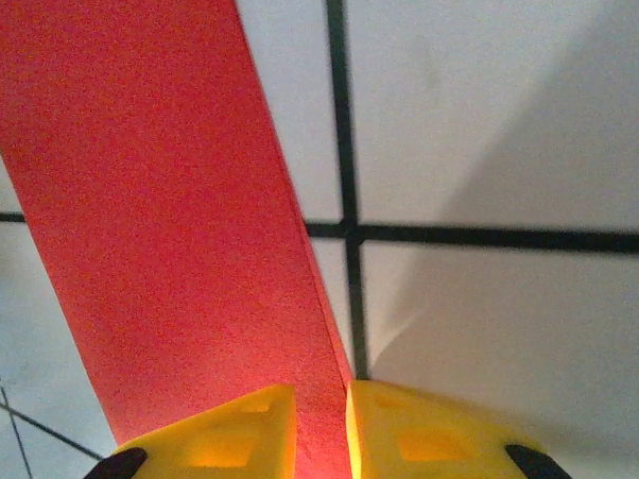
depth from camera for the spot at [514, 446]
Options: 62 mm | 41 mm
62 mm
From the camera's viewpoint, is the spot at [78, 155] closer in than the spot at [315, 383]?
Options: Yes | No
No
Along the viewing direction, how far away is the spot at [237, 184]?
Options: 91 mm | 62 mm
91 mm
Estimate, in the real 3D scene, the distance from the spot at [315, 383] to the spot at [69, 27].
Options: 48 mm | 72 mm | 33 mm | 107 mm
107 mm
